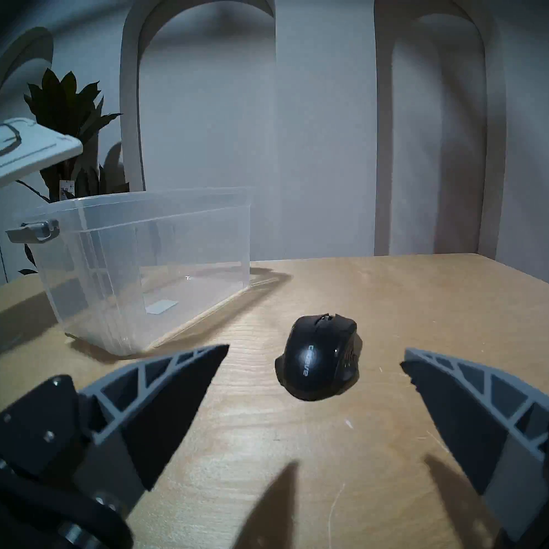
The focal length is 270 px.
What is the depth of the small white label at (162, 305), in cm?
29.6
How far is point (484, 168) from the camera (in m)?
1.67
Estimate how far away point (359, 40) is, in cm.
121.9
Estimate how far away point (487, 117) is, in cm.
156.7
